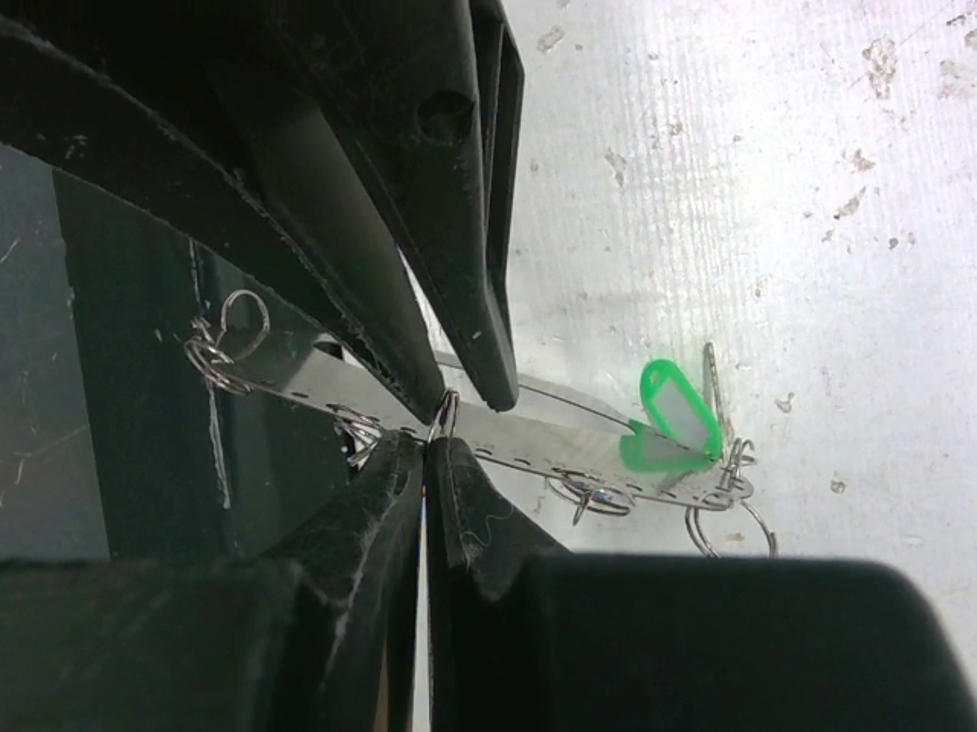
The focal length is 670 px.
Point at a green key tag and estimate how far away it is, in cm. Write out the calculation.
Location: (681, 415)
Edge pixels: (672, 362), (672, 471)
Apparent span = 471 - 362 = 109 px
Physical span: about 4.5 cm
Distance = focal length * physical span / apparent span = 670 * 4.5 / 109 = 27.7 cm
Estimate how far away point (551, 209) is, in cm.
27.3
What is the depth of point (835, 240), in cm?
25.0
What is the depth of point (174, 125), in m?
0.09
